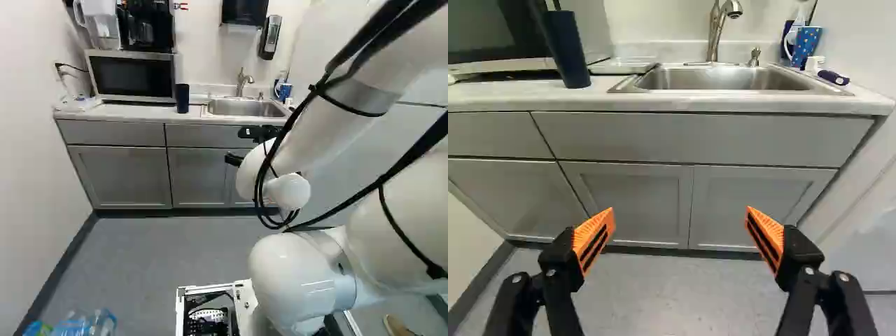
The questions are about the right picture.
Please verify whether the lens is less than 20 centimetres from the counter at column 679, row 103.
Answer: No.
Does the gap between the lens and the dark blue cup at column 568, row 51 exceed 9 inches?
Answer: Yes.
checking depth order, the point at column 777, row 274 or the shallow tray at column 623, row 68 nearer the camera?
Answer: The point at column 777, row 274.
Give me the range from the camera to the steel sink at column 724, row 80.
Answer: Approx. 79.1 centimetres.
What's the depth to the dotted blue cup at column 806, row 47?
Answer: Approx. 66.9 centimetres.
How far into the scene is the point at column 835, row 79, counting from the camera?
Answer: Approx. 50.0 centimetres.
